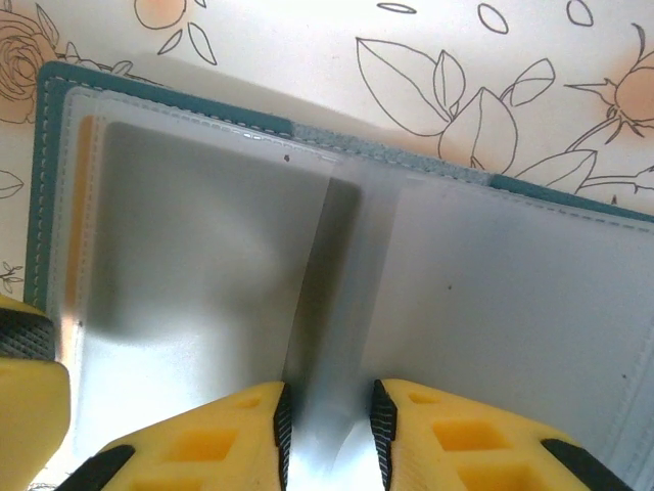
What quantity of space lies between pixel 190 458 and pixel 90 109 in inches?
2.94

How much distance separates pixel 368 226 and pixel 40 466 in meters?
0.073

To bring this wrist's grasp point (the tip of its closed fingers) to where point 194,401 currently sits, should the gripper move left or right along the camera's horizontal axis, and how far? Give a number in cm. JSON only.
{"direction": "left", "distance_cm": 3.4}

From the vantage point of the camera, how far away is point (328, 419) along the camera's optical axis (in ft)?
0.287

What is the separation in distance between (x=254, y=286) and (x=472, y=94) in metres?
0.061

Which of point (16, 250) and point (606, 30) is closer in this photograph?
point (606, 30)

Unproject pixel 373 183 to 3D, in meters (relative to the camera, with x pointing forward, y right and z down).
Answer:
(0.077, 0.008, -0.012)

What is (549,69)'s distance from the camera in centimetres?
7.7

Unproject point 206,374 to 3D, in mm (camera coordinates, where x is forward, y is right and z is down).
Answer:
(94, -29, 31)

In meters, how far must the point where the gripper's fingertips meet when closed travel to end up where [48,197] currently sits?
0.084

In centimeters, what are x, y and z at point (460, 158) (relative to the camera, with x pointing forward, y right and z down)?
(8.3, 2.7, -1.8)

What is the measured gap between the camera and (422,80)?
0.082 metres

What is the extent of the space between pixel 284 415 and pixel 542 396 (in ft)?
0.176

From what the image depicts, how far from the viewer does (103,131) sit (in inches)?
3.35

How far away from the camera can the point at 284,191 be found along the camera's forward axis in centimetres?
8.2

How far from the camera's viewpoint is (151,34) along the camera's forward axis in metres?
0.090

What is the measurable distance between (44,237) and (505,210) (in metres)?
0.107

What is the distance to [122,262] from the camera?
0.091 meters

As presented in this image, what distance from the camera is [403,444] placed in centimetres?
7.1

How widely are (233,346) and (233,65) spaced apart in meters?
0.063

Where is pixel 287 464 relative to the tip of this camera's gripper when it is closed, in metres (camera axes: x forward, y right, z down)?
(0.001, -0.011, 0.017)

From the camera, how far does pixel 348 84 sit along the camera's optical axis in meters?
0.084

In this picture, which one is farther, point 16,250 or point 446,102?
point 16,250

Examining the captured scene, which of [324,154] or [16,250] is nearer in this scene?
[324,154]
